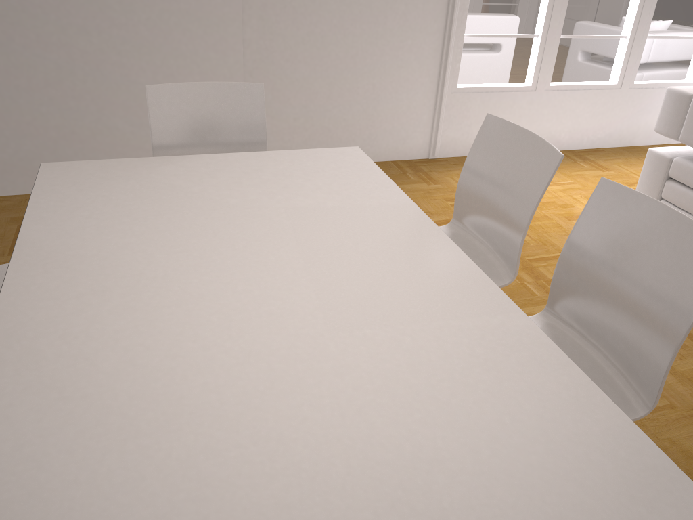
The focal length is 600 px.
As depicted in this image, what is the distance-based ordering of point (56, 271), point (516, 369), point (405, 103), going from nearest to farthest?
point (516, 369), point (56, 271), point (405, 103)

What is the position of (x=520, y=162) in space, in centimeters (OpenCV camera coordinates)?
(61, -30, 212)

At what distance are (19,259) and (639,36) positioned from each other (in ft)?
15.4

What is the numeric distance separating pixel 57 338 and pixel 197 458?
0.48 meters

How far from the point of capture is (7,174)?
351 centimetres

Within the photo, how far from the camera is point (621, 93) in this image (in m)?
4.84

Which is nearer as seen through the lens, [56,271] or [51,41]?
[56,271]

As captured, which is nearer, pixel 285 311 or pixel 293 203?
pixel 285 311

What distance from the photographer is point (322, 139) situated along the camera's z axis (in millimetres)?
4218

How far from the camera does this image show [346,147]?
8.10 ft

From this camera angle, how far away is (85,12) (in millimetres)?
3246

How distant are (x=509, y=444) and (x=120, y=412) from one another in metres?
0.71

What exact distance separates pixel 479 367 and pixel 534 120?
384cm

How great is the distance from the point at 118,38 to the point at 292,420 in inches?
116

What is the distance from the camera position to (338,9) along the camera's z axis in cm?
384

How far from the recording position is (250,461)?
1.02m

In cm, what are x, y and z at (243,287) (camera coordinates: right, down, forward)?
(-26, 10, 150)

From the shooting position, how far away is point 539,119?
4.72 metres

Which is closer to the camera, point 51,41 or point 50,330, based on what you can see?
point 50,330

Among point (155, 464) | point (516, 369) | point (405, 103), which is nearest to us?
point (155, 464)

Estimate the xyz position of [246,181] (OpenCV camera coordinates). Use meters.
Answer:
(-0.35, -0.23, 2.09)

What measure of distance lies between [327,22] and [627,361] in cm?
295

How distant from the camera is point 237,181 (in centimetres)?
209
